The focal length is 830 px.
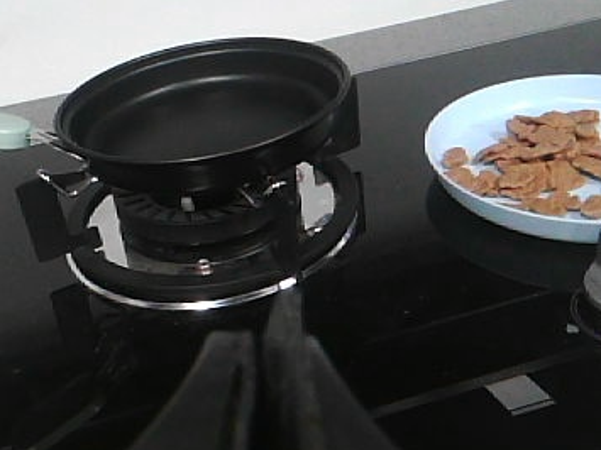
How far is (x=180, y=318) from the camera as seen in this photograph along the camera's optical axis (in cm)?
43.1

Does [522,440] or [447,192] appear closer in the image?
[522,440]

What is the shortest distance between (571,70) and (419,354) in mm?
349

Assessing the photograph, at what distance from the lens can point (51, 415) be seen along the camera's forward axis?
383mm

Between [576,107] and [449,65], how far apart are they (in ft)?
0.472

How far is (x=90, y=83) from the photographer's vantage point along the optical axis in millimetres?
495

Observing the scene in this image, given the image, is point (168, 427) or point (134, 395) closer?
point (168, 427)

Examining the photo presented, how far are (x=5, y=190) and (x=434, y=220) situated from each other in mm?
300

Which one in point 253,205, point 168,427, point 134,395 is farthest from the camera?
point 253,205

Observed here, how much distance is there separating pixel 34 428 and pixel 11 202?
8.99 inches

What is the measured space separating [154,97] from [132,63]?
0.025 meters

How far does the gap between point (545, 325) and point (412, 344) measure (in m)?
0.064

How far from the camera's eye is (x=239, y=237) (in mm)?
452

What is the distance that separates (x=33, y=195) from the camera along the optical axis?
1.443ft

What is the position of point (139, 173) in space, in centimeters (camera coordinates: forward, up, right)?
(39.8, 2.5, -7.8)

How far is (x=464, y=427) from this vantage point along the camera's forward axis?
35.4 cm

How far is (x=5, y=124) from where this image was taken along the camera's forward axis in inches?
16.29

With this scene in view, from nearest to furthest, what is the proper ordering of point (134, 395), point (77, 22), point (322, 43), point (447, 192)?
point (134, 395) < point (447, 192) < point (77, 22) < point (322, 43)

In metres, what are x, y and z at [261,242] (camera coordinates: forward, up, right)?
(0.455, -0.010, -0.021)

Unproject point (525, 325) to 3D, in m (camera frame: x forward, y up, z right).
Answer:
(0.403, -0.048, 0.107)

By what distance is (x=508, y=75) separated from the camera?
2.150 ft

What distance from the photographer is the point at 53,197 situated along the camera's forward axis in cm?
44.6

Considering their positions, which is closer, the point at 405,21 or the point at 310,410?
the point at 310,410
